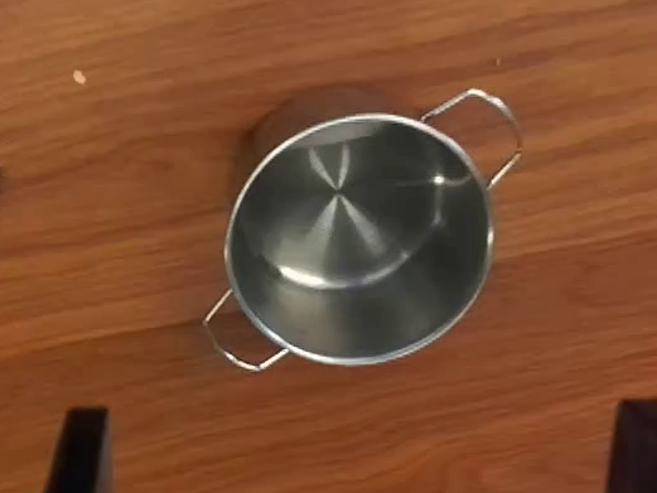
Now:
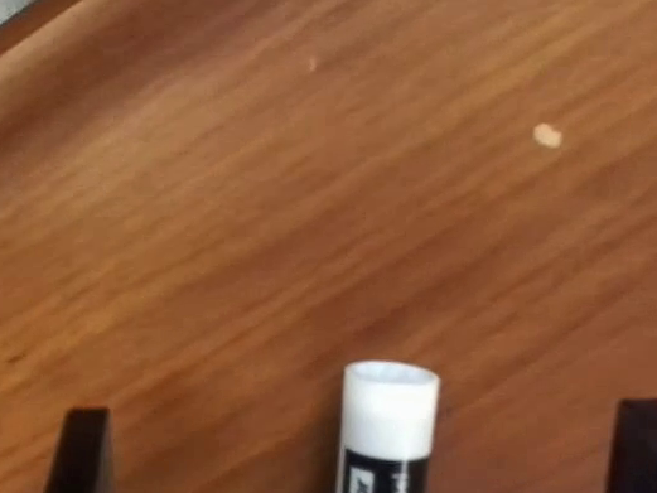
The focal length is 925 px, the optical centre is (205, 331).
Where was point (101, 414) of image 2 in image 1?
on the gripper
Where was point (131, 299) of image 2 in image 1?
out of view
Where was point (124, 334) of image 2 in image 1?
out of view
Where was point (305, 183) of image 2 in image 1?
out of view
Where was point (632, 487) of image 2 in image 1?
on the gripper
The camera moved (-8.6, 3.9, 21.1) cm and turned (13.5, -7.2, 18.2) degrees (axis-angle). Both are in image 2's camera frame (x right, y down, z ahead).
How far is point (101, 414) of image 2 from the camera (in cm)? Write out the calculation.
In image 1: it moves with the camera, so can't triangulate
Depth ≈ 15.1 cm
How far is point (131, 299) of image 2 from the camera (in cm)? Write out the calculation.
In image 1: out of view, so can't triangulate
Depth ≈ 19.3 cm
